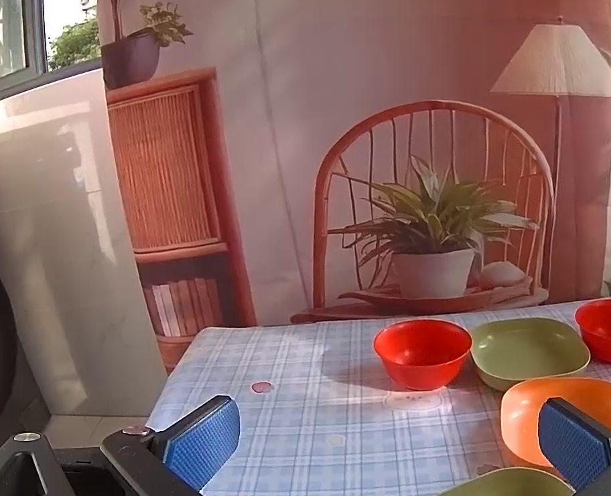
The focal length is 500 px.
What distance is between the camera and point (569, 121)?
2.417 feet

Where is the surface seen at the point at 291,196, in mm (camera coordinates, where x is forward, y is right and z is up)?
(823, -23, 85)

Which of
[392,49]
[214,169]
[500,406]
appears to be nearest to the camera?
[500,406]

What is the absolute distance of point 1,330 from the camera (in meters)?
1.23

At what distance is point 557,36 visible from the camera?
2.265 ft

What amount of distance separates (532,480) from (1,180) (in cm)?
145.8

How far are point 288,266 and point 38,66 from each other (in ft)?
3.38

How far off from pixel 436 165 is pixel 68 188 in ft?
3.20

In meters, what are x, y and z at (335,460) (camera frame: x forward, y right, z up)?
(0.473, 0.025, -0.214)

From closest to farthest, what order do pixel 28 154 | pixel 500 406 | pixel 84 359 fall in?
pixel 500 406 → pixel 28 154 → pixel 84 359

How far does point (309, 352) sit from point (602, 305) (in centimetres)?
41.7

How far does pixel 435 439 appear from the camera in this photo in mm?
481

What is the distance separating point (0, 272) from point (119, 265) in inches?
16.89

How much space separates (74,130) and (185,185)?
1.958ft

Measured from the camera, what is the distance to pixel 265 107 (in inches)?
30.65

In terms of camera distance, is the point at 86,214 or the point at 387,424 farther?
the point at 86,214

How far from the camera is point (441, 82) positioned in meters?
0.74

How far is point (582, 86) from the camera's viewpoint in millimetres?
713

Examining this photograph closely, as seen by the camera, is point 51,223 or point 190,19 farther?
point 51,223

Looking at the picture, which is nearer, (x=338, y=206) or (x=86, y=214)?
(x=338, y=206)

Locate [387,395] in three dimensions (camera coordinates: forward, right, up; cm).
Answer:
(56.9, 9.5, -17.5)

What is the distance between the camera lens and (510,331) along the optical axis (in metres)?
0.62

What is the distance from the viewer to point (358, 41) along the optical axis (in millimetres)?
733
